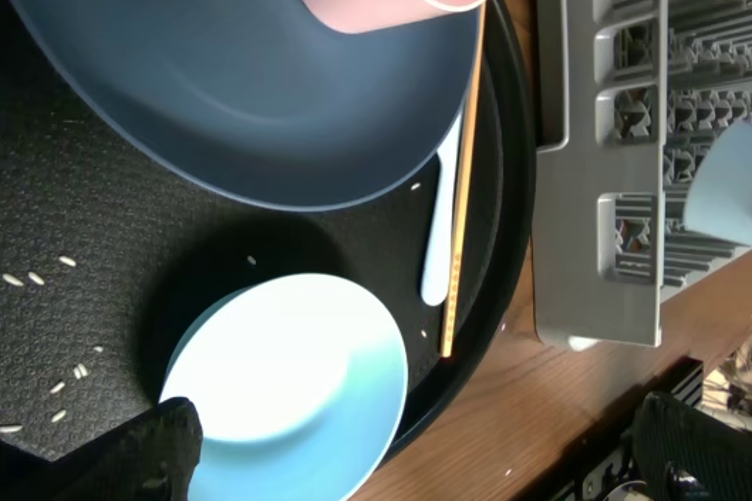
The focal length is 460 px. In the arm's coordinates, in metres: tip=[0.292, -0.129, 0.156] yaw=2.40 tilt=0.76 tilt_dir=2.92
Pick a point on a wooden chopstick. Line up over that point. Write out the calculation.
Wooden chopstick: pixel (466, 141)
Going straight down, the gripper lands at: (228, 312)
Offset right in the picture ≈ 0.165 m
Offset up in the picture ≈ 0.086 m
Picture right, in the arm's axes = (cos(yaw), sin(yaw)) = (cos(2.40), sin(2.40)) = (-0.737, 0.675)
Picture up, in the arm's axes = (-sin(yaw), cos(yaw)) = (-0.675, -0.737)
Move = offset right · picture right + offset up · picture up = 0.165 · (-0.737, 0.675) + 0.086 · (-0.675, -0.737) = (-0.180, 0.048) m
Target = tip + move = (0.292, -0.129) + (-0.180, 0.048) = (0.112, -0.081) m
Length of the move = √((-0.180)² + 0.048²) = 0.186 m
Already lined up (within 0.02 m)? 0.186 ≥ 0.02, so no
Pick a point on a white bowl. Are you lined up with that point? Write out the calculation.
White bowl: pixel (290, 369)
Going straight down, the gripper lands at: (228, 312)
Offset right in the picture ≈ 0.044 m
Offset up in the picture ≈ -0.045 m
Picture right, in the arm's axes = (cos(yaw), sin(yaw)) = (cos(2.40), sin(2.40)) = (-0.737, 0.675)
Picture up, in the arm's axes = (-sin(yaw), cos(yaw)) = (-0.675, -0.737)
Move = offset right · picture right + offset up · picture up = 0.044 · (-0.737, 0.675) + (-0.045) · (-0.675, -0.737) = (-0.002, 0.063) m
Target = tip + move = (0.292, -0.129) + (-0.002, 0.063) = (0.290, -0.066) m
Length of the move = √((-0.002)² + 0.063²) = 0.063 m
Lined up (within 0.02 m)? 0.063 ≥ 0.02, so no
